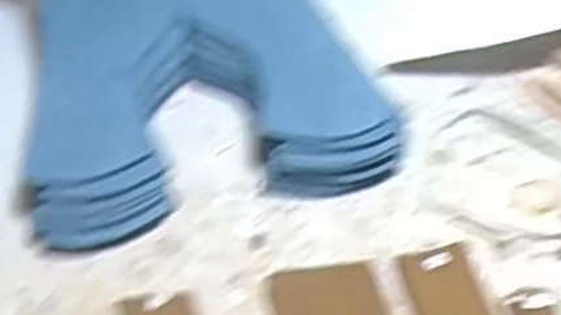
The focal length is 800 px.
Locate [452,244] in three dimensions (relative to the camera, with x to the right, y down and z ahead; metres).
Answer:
(0.087, 0.045, 0.421)

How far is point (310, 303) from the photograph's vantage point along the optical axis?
0.411 meters

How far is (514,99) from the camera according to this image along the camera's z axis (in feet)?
1.626

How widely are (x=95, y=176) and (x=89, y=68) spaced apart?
0.080 metres

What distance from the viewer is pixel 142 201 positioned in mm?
424

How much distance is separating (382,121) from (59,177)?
176 mm

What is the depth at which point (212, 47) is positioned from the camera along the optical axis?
0.479m

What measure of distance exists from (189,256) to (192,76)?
4.92 inches

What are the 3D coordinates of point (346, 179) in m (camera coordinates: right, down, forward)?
(0.035, 0.012, 0.443)

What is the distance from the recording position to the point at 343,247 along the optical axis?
43.1 cm

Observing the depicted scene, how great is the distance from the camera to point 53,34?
0.477 meters

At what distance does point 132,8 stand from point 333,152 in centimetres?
14.9

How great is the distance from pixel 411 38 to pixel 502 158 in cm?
9.9

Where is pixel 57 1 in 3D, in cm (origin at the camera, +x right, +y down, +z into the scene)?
(-13.7, -9.5, 47.5)

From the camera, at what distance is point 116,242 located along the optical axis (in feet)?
1.407

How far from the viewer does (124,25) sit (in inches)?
18.43

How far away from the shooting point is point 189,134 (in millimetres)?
476

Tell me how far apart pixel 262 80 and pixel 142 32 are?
8.0 centimetres
